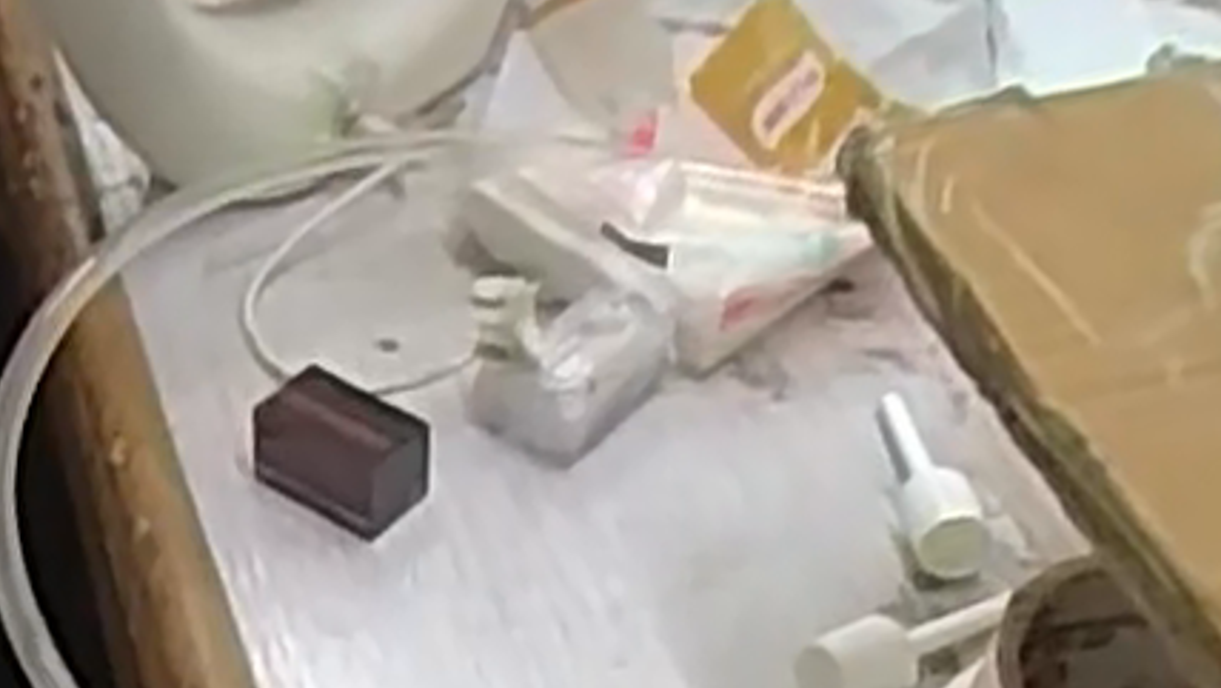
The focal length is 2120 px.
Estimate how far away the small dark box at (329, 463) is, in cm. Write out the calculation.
Endpoints: (257, 403), (426, 497)
Real size ≈ 4.8 cm
Apparent size = √((426 − 257)² + (497 − 403)²) = 193 px
Distance = focal length × real size ÷ apparent size = 2120 × 4.8 ÷ 193 = 52.7 cm
